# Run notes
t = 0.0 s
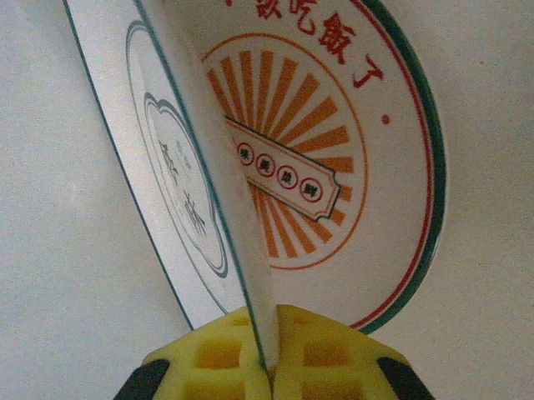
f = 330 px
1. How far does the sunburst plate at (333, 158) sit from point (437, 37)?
2.1 inches
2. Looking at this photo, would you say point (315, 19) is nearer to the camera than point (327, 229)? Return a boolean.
true
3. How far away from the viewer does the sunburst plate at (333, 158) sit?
5.2 inches
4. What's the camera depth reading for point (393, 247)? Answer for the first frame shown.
5.2 inches
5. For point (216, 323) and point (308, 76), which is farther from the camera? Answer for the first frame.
point (308, 76)
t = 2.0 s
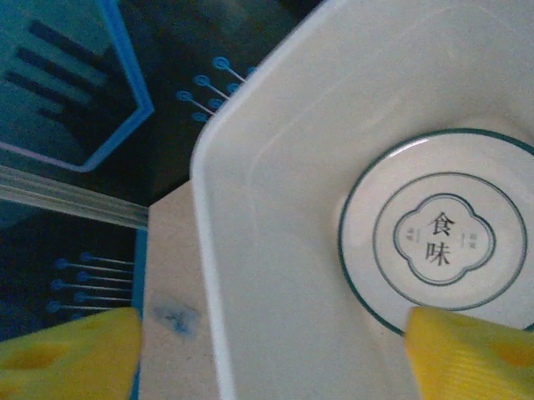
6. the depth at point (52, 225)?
22.9 inches
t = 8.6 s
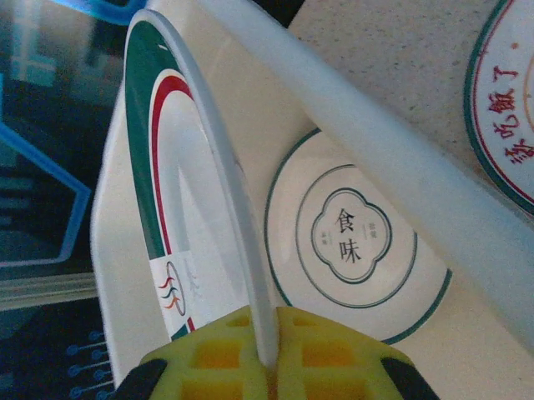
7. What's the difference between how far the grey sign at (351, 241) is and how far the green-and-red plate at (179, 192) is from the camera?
4.2 inches
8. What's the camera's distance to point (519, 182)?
7.6 inches
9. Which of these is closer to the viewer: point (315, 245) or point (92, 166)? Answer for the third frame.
point (315, 245)
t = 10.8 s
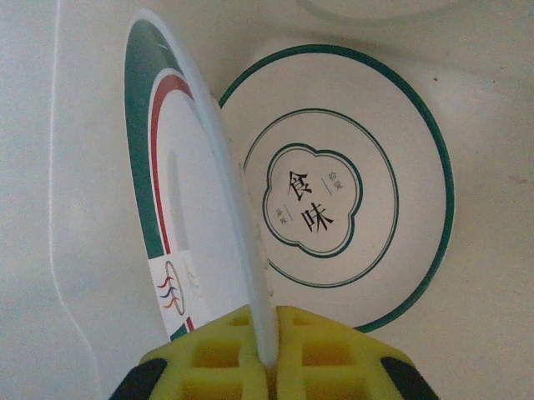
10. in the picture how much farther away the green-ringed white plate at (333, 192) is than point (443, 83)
1.3 inches
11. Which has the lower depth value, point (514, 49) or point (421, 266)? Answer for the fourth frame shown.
point (514, 49)
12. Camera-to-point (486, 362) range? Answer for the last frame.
6.7 inches
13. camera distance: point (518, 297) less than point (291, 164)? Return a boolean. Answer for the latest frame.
true
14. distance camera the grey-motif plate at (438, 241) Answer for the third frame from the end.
10.8 inches
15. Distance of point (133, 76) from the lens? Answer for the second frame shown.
15.6 inches
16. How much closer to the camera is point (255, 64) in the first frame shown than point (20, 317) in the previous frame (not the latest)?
17.7 inches
